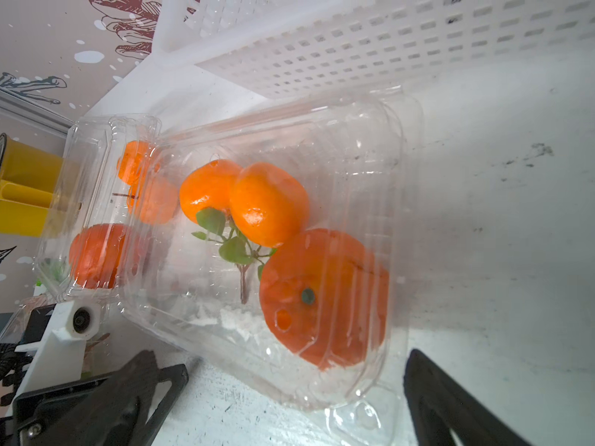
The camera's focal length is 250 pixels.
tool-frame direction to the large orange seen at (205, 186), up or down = up
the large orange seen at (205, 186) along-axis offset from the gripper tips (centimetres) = 11.9
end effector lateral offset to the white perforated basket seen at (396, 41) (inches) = 2.6 to the right
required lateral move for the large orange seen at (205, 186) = left
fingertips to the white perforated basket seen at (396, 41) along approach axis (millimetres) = 112
